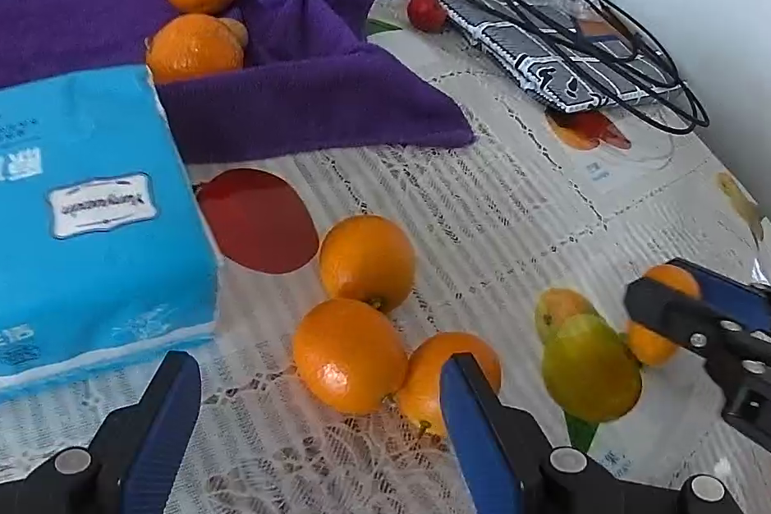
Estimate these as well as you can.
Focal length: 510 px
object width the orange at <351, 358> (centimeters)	3.1
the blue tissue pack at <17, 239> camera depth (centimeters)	10.5
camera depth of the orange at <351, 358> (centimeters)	14.2
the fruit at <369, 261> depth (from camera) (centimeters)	16.3
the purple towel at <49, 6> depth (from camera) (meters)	0.258
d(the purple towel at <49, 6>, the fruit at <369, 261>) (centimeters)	25.6
